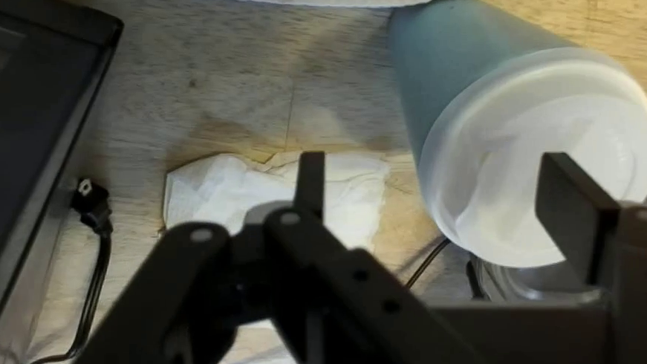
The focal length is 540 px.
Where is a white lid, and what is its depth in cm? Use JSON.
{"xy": [560, 102], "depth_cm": 18.1}
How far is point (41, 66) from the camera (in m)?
0.221
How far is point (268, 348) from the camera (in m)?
0.443
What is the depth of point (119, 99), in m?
0.313
